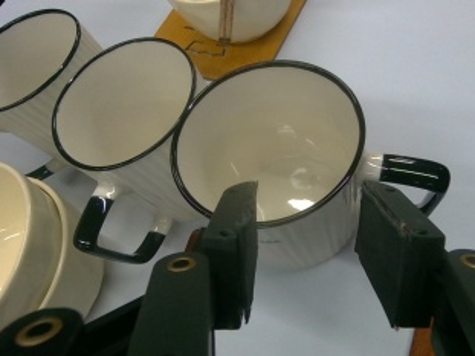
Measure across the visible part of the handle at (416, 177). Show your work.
True size: about 3.0 cm
Edge pixels: (387, 155), (444, 197)
Size in the image = sqrt((444 - 387)^2 + (197 - 155)^2) = 71 px
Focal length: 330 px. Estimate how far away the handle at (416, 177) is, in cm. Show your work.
Distance from the camera = focal length * true size / size in the image = 330 * 3.0 / 71 = 13.9 cm
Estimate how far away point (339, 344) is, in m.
0.195
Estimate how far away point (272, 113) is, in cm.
19.5
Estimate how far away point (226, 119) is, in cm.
18.5
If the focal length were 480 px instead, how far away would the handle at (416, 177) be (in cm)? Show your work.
Distance from the camera = focal length * true size / size in the image = 480 * 3.0 / 71 = 20.3 cm
